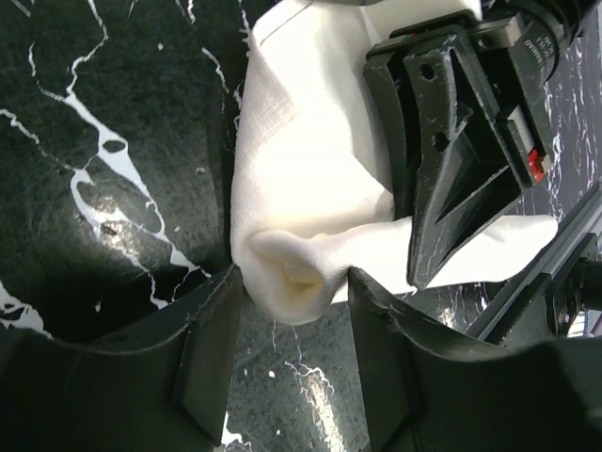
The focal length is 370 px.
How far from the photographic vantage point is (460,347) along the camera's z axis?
0.071 metres

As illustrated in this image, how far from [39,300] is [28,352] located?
101 mm

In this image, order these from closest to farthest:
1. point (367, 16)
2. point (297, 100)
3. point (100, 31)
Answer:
point (100, 31)
point (297, 100)
point (367, 16)

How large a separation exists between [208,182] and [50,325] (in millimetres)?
76

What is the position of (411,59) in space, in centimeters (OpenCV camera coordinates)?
(4.9, -7.7, 16.5)

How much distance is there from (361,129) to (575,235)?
0.436m

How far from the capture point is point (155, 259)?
0.462ft

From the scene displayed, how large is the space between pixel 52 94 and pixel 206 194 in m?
0.062

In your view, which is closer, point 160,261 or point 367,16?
point 160,261

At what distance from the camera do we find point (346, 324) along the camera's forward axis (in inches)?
8.21

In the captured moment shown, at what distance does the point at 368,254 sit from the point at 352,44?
116 mm

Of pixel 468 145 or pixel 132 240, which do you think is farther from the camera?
pixel 468 145

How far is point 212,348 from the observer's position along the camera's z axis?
0.096 metres

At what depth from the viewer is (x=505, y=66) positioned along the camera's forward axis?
158mm

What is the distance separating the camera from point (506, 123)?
0.171m

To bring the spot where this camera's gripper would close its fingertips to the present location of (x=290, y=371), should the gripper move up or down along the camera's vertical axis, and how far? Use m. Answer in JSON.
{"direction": "down", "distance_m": 0.052}

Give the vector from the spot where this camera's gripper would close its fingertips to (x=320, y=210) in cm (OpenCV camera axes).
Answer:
(1.1, -2.9, 3.0)

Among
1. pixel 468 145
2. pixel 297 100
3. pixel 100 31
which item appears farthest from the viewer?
pixel 468 145

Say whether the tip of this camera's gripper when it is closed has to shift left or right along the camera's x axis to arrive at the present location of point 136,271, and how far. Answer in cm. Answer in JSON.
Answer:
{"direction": "left", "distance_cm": 6.0}

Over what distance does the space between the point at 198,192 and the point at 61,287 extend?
6.0cm

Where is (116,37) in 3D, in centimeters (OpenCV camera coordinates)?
(-6.7, -6.9, 13.1)

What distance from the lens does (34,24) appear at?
4.56 inches

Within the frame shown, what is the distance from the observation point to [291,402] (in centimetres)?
18.4

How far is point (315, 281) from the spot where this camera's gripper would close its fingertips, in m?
0.011

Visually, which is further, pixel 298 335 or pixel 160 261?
pixel 298 335

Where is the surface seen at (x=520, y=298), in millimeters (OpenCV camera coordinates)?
(228, 72, 379)

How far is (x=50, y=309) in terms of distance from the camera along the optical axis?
11.9 centimetres
